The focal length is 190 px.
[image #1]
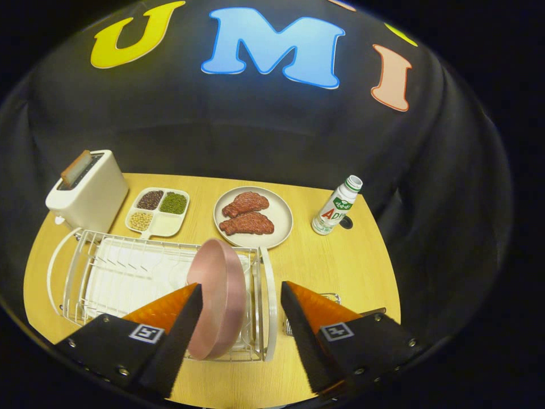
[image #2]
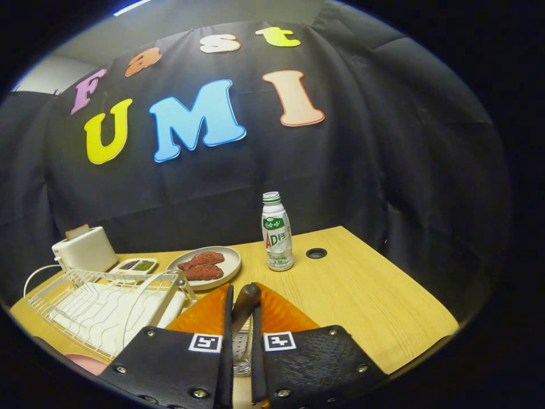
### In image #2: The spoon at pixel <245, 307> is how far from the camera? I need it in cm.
about 9.8 centimeters

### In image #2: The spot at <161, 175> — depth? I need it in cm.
about 54.4 centimeters

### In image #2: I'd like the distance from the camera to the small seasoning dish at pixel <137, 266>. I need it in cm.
about 42.2 centimeters

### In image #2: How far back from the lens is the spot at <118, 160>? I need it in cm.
about 50.9 centimeters

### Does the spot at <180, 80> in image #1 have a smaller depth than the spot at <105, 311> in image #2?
no

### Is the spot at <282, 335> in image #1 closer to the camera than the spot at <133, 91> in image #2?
yes

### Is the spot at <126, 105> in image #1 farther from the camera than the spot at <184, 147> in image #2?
no

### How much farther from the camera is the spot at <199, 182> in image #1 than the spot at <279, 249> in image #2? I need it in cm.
15.9 centimeters

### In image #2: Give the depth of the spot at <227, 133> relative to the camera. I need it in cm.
about 54.2 centimeters

